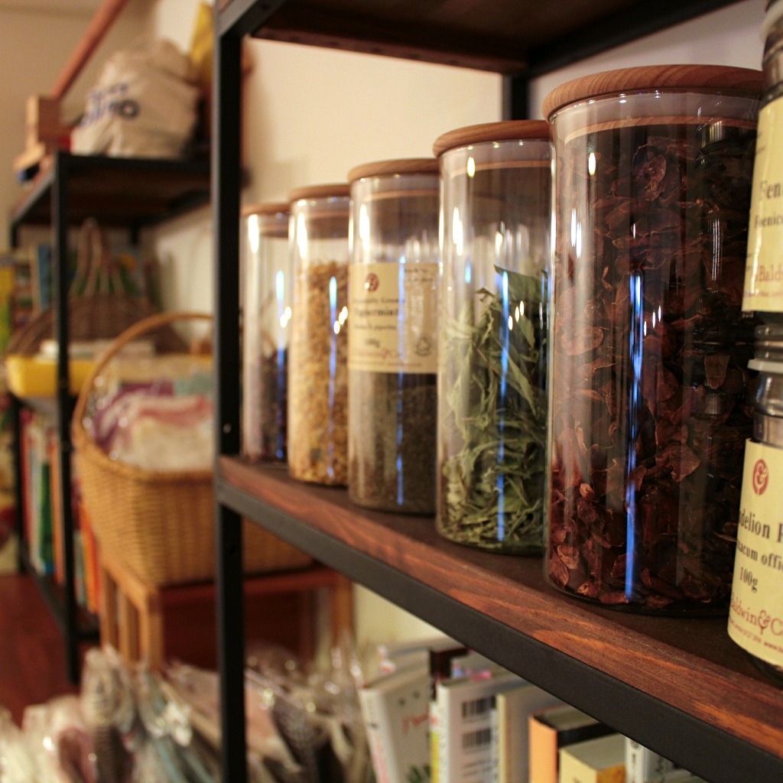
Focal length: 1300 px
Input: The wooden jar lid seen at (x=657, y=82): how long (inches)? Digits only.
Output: 3.9
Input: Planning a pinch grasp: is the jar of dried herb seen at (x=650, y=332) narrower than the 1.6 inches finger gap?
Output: no
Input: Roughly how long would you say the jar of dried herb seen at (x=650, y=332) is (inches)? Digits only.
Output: 10.0
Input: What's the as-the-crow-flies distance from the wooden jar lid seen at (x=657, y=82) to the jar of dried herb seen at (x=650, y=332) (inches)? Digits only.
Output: 4.6
